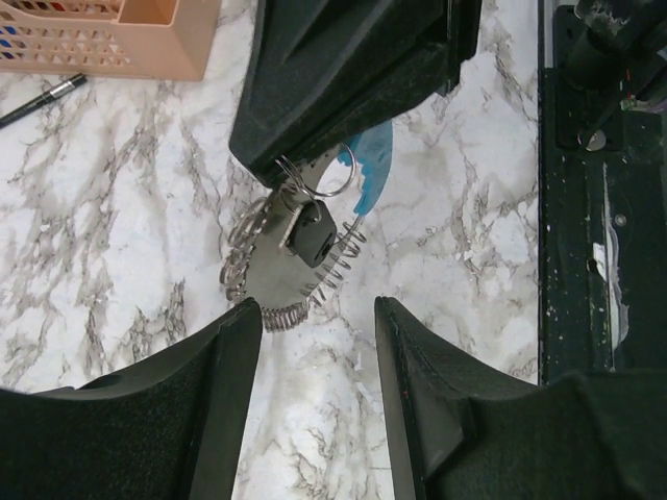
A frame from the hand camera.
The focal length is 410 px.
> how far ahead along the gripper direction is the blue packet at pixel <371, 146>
68 millimeters
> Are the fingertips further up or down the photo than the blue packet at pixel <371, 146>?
Down
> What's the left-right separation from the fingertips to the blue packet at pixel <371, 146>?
Right by 23 millimeters
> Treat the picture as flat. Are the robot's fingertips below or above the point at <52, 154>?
Below
